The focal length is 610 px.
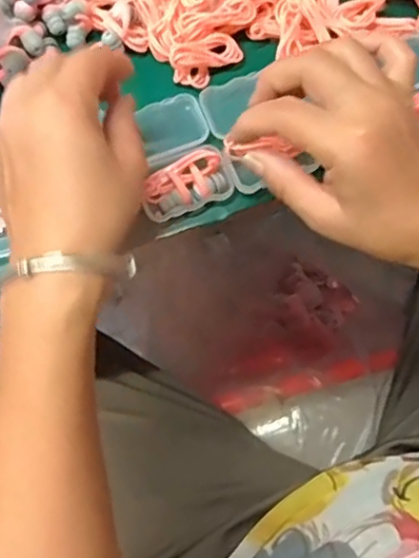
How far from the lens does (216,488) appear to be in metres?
0.47

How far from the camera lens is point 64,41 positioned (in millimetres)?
397

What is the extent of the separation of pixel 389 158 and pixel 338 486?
0.25 meters

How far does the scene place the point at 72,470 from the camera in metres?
0.26

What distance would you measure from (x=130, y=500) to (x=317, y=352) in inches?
20.50

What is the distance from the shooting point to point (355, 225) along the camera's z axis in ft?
1.00

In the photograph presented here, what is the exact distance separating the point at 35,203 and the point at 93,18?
0.19 metres

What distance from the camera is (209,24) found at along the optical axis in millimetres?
382

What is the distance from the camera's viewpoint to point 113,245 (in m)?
0.28

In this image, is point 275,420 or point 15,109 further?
point 275,420

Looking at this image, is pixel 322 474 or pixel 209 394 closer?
pixel 322 474

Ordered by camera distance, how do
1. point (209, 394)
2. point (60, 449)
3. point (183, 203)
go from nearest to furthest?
point (60, 449) → point (183, 203) → point (209, 394)

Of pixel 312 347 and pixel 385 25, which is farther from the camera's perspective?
pixel 312 347

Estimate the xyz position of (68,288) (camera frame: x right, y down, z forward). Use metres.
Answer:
(-0.063, 0.004, 0.269)

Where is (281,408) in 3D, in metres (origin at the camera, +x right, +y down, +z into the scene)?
(0.065, 0.117, 0.566)

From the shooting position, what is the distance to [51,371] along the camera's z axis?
10.33 inches

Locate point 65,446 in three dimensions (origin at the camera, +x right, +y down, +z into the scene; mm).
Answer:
(-61, 70, 260)

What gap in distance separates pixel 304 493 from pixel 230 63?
298mm

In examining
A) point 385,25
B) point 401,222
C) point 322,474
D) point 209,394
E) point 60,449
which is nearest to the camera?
point 60,449

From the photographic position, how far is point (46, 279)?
0.27 m

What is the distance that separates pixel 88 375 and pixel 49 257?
5.6 cm

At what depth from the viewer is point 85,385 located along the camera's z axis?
27.2 cm

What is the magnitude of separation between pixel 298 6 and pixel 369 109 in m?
0.14
